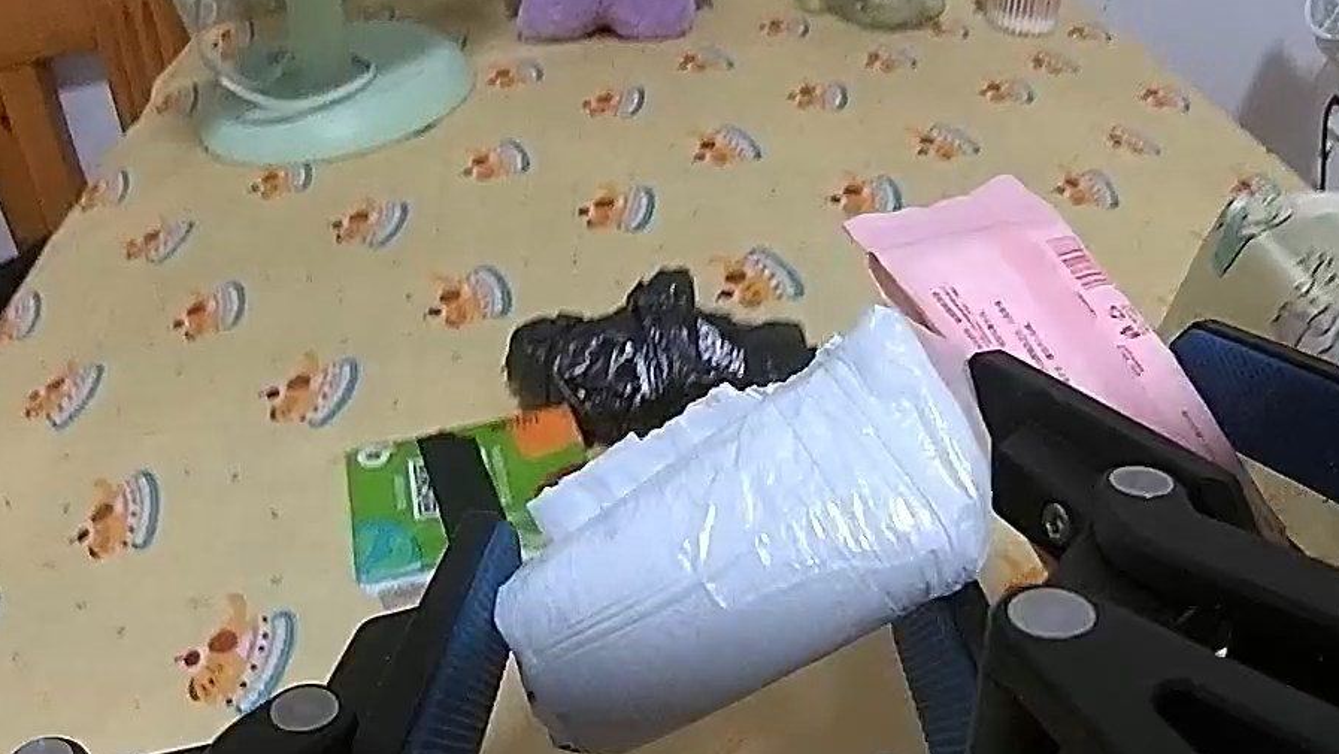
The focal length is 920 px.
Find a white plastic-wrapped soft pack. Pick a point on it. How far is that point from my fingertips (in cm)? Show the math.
Where the fingertips would meet: at (697, 538), depth ≈ 13.1 cm
White plastic-wrapped soft pack: at (818, 505), depth ≈ 9.7 cm
Forward = object depth - fingertip depth = 9.7 - 13.1 = -3.4 cm
Right of the fingertips ≈ 1.3 cm
Down from the fingertips ≈ -1.2 cm
Distance = √(forward² + right² + down²) = √((-3.4)² + 1.3² + (-1.2)²) = 3.8 cm
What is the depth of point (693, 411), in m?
0.113
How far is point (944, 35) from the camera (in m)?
0.605
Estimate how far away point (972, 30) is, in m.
0.618
